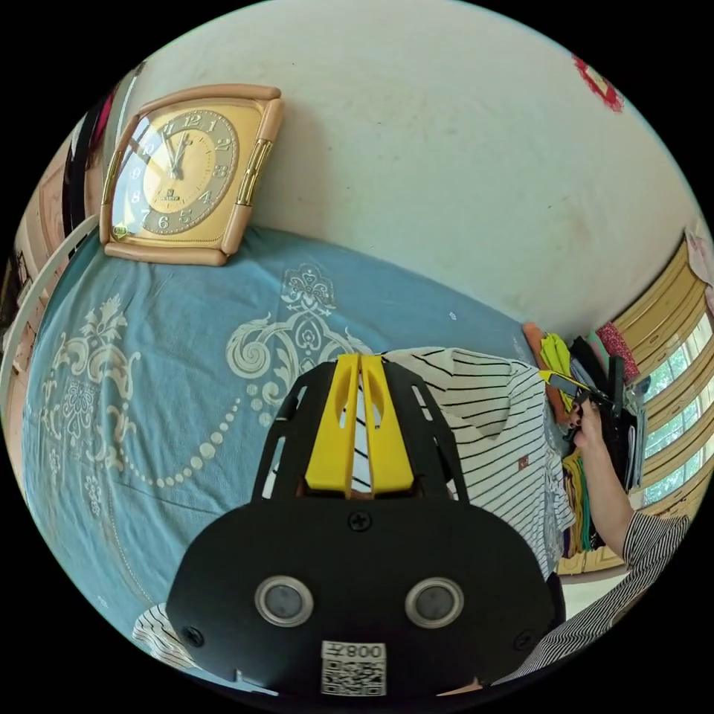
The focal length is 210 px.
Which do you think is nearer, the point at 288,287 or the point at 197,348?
the point at 197,348

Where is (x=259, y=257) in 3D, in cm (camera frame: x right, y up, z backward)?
(-21.5, 22.9, -38.5)

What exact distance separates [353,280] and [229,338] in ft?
0.97

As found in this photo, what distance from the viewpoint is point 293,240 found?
45.1 centimetres

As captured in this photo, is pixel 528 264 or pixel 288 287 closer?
pixel 288 287

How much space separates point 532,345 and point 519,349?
0.450 ft

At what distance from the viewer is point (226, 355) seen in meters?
0.28

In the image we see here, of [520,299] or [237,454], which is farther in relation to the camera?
[520,299]

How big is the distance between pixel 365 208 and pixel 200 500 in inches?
25.38

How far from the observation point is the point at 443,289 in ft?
2.02

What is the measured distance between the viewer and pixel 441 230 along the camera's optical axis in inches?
19.20

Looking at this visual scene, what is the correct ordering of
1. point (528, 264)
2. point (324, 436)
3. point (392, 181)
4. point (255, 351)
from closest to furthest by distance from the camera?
point (324, 436) → point (255, 351) → point (392, 181) → point (528, 264)

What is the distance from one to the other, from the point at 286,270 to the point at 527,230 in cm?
72.2

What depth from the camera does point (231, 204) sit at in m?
0.28

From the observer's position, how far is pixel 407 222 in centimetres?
47.0

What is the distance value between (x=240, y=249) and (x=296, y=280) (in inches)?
6.19

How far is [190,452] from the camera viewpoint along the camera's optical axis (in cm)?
20.1

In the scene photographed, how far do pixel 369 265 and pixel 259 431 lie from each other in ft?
1.53

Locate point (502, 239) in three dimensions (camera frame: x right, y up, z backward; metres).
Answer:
(0.446, 0.391, -0.497)

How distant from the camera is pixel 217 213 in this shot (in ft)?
0.94

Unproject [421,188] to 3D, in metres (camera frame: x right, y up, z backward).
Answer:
(0.148, 0.426, -0.388)

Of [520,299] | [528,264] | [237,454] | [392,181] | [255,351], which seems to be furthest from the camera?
[520,299]

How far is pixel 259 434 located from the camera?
0.25 meters
